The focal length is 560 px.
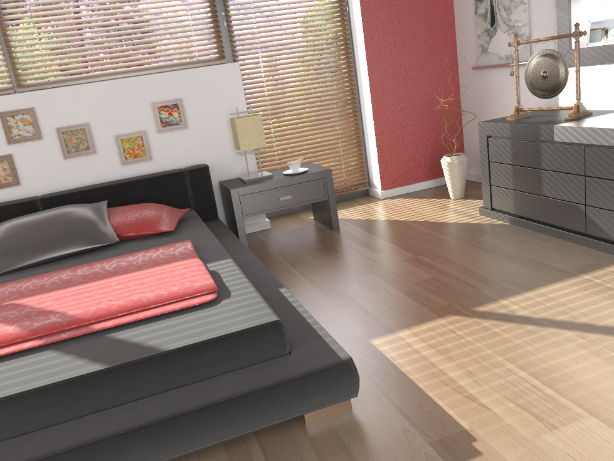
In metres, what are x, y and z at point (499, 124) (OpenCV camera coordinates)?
(1.14, -0.63, 3.29)

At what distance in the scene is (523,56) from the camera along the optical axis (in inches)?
148

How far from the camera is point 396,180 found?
4518mm

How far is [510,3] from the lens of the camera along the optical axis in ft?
12.3

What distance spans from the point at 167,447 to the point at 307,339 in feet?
1.85

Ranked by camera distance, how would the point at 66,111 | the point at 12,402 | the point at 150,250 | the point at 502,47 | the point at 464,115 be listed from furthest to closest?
the point at 464,115 → the point at 502,47 → the point at 66,111 → the point at 150,250 → the point at 12,402

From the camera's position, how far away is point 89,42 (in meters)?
3.74

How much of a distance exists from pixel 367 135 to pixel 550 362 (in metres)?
2.90

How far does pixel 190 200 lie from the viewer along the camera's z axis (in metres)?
3.72

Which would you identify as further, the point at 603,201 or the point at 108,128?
the point at 108,128

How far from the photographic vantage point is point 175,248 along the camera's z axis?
104 inches

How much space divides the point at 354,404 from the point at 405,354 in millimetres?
352

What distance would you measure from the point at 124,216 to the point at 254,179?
0.92 m

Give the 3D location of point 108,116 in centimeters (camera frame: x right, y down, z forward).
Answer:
(-129, -74, 362)

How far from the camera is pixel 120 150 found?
3.68m

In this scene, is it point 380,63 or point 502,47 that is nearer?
point 502,47

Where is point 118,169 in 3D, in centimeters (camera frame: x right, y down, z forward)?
(-126, -41, 371)

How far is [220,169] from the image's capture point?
393 centimetres

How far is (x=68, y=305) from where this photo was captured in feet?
6.82

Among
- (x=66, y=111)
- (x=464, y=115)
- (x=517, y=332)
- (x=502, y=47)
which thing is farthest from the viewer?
(x=464, y=115)

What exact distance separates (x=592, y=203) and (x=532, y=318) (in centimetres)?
91

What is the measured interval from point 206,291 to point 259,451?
63 cm
